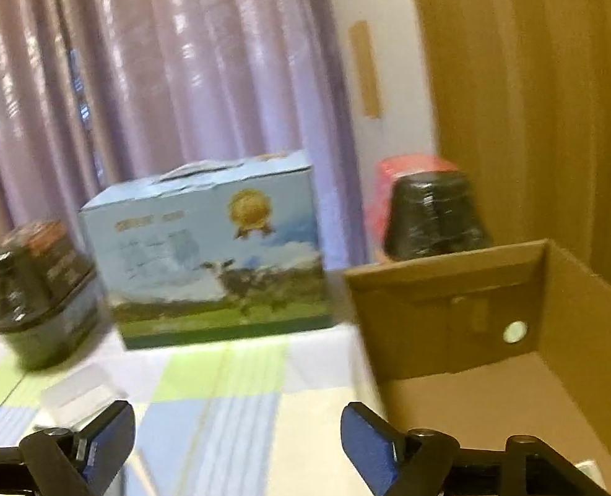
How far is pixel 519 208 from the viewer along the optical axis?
0.670m

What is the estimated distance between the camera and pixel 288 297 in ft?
1.710

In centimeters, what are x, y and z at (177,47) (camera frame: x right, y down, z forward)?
(-35.4, -60.3, 124.0)

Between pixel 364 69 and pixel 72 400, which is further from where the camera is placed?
pixel 364 69

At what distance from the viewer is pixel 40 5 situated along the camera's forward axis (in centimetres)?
113.1

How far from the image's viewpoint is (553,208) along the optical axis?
0.676 metres

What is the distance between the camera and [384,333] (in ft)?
1.343

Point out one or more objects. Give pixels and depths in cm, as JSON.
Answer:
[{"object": "cardboard box", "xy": [549, 367], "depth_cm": 40.8}]

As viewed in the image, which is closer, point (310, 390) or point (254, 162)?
point (310, 390)

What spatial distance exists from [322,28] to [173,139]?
1.841 feet

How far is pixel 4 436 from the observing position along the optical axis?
394 mm

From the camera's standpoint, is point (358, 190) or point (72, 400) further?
point (358, 190)

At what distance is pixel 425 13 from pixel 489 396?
491mm

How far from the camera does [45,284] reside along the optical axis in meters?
0.494

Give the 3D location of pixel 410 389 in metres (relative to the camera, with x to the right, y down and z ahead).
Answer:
(0.103, 0.131, 0.417)

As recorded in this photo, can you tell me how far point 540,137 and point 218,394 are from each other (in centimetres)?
58.6

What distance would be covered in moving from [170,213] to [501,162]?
47.9 centimetres

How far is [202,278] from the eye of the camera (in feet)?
1.666
